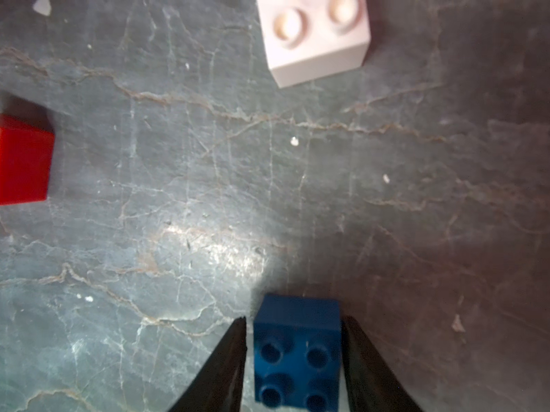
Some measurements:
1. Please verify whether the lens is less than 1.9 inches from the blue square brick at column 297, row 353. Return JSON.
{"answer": false}
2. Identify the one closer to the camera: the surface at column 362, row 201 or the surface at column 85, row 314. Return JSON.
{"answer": "surface at column 362, row 201"}
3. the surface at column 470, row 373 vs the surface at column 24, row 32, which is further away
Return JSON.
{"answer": "surface at column 24, row 32"}
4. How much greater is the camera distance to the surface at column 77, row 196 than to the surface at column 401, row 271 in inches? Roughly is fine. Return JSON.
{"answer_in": 1}
